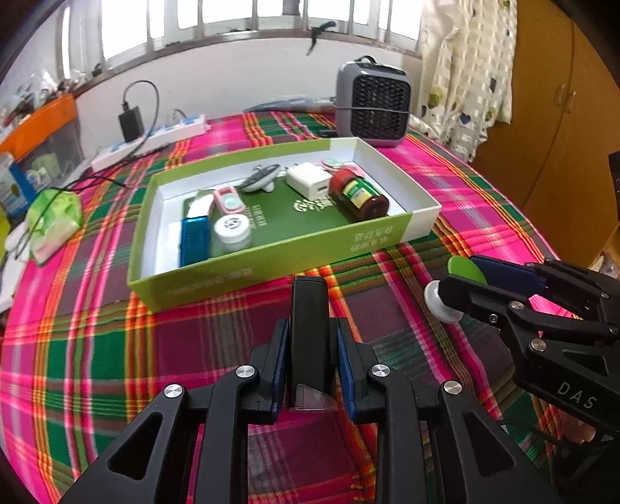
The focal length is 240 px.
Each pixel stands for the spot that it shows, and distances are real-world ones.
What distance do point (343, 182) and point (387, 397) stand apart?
0.18 meters

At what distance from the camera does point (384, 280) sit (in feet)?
0.55

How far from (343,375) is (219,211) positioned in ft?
0.54

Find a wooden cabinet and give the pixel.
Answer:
[567,118]

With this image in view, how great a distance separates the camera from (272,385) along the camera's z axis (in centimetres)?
7.4

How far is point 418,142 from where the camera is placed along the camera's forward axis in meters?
0.37

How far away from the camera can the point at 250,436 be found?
100 mm

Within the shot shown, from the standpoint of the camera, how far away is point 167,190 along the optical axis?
0.22 metres

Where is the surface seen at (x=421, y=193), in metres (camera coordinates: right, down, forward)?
(0.101, -0.064, 0.194)

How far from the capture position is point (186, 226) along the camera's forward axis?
0.16 meters

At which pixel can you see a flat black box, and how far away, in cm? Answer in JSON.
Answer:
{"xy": [309, 322], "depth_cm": 10.5}

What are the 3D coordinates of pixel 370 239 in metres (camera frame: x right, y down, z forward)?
(0.045, -0.018, 0.170)

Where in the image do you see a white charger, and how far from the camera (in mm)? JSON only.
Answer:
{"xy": [309, 181], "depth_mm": 211}

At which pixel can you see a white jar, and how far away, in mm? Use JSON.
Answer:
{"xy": [233, 229], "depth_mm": 167}

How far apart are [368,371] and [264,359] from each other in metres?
0.04

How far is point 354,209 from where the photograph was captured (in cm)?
19.4

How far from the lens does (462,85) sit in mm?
516

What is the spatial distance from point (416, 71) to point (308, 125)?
589mm

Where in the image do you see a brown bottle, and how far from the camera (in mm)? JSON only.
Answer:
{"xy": [361, 196], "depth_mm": 184}

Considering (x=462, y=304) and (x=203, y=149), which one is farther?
(x=203, y=149)

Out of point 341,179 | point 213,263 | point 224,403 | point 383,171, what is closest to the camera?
point 224,403

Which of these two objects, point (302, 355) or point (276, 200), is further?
point (276, 200)

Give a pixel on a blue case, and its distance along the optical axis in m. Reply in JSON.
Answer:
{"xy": [194, 241], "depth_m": 0.156}
